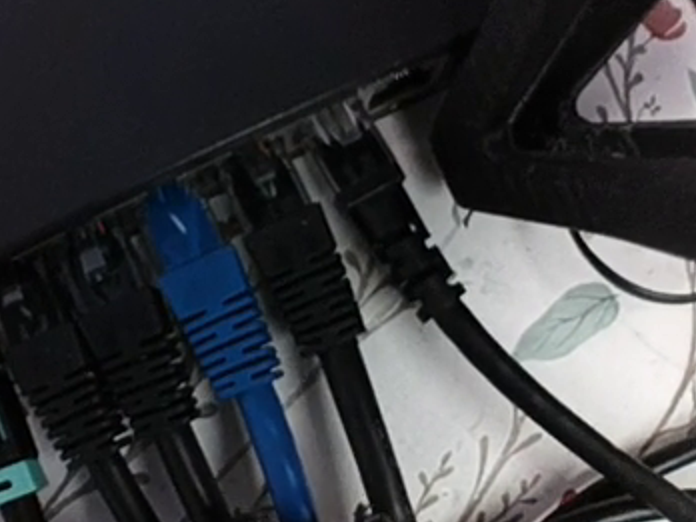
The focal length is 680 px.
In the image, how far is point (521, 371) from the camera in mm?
109

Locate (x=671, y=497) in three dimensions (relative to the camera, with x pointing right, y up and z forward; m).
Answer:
(0.055, -0.041, 0.103)

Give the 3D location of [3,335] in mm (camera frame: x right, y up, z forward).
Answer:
(-54, -13, 97)

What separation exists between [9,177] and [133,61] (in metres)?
0.03

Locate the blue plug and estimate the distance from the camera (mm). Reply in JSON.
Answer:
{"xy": [203, 289], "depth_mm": 102}

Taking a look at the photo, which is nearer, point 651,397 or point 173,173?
point 173,173

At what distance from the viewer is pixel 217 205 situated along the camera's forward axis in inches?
4.27

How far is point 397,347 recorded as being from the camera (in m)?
0.12

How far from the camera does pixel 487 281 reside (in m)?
0.12

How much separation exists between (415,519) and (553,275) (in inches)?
2.03

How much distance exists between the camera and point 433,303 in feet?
0.35

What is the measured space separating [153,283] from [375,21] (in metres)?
0.05

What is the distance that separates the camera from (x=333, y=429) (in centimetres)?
11.7

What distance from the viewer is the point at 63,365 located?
98 mm

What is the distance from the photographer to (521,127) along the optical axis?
0.10m

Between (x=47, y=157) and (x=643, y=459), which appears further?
(x=643, y=459)

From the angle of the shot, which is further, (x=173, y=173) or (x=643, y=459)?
(x=643, y=459)

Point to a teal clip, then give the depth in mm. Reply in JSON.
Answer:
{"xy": [7, 483], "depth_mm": 94}

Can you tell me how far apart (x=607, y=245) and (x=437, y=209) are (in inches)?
1.37
